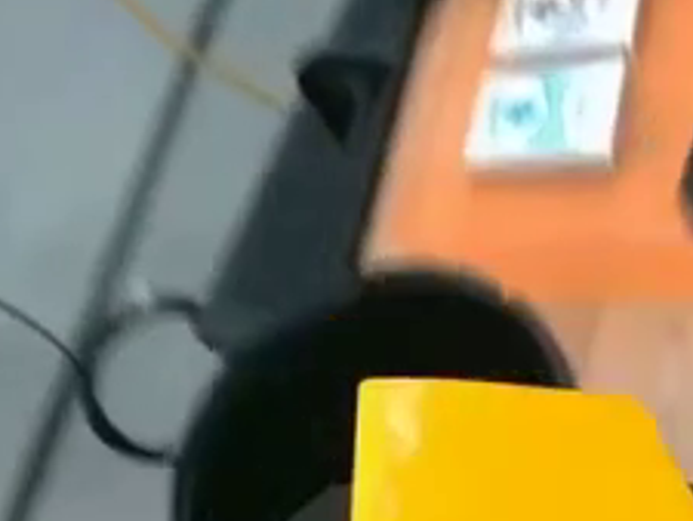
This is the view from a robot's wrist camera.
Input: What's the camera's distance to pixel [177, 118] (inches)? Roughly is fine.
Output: I'd estimate 88 inches.
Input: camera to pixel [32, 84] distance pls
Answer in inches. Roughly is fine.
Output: Depth: 102 inches.
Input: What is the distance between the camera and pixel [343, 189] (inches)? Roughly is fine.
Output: The depth is 25 inches.
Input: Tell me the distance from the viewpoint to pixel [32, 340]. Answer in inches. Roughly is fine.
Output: The camera is 82 inches from pixel [32, 340].
